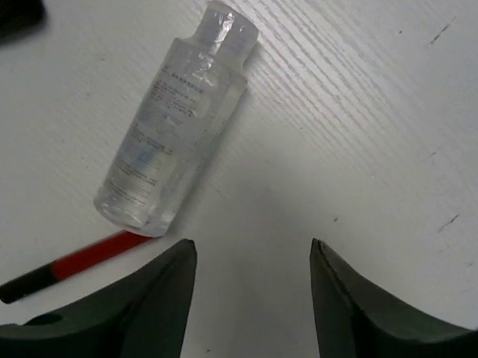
Question: Asked which side of the dark fan brush seen at [8, 7] the red pencil seen at [84, 259] is on, which answer would be a lie, right or left?
Answer: Left

Question: If I drag the dark fan brush seen at [8, 7] straight away from the red pencil seen at [84, 259], which way does it move in the image, right or left?
Answer: Left

